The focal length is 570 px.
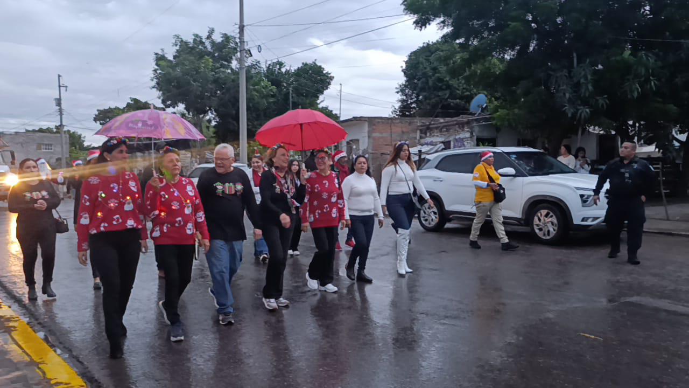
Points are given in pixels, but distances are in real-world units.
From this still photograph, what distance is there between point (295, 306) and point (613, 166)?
5172mm

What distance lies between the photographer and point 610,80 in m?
13.5

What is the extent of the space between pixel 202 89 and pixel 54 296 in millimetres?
25072

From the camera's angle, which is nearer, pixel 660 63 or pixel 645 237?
pixel 645 237

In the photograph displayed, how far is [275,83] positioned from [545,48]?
24028mm

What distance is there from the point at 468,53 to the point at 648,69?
14.9ft

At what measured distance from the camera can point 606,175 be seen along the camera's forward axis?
8367mm

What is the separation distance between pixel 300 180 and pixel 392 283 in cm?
185

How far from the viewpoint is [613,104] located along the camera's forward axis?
14703mm

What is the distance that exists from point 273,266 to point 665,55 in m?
12.5

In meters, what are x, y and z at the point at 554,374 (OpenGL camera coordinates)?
(1.51, -1.30, -4.09)

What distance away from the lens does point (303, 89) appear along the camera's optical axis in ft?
120

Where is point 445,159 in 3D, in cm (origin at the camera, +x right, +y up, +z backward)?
(208, 71, -1175)

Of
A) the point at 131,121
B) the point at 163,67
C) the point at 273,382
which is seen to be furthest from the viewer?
the point at 163,67

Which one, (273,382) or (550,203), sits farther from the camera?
(550,203)

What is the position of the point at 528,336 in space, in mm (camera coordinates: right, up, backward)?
(1602, -1237, -4945)

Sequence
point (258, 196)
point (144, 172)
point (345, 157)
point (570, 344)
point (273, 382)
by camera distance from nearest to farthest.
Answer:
point (273, 382), point (570, 344), point (144, 172), point (345, 157), point (258, 196)

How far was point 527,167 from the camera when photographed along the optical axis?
34.3 feet

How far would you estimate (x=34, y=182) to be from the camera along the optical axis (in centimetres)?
625

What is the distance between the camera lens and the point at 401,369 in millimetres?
4207

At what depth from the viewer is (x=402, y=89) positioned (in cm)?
3750

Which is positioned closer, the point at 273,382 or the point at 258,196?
the point at 273,382

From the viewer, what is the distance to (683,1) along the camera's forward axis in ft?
44.3
